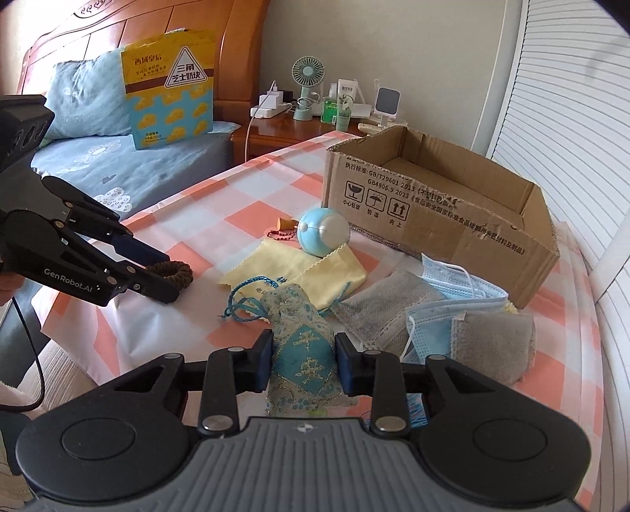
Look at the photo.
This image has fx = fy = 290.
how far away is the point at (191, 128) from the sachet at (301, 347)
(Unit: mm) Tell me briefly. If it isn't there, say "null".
About 785 millimeters.

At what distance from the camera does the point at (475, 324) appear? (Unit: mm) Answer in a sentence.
The point at (475, 324) sits about 183 millimeters away.

